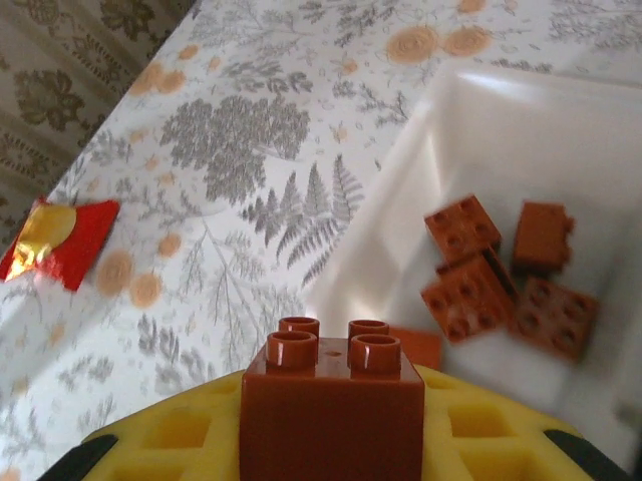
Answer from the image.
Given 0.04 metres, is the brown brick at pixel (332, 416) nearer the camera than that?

No.

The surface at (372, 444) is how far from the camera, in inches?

2.5 inches.

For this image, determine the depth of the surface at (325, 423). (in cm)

6.3 centimetres.

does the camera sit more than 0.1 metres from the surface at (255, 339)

Yes.

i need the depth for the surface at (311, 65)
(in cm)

33.8 centimetres.

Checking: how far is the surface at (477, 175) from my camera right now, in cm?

24.6 centimetres.

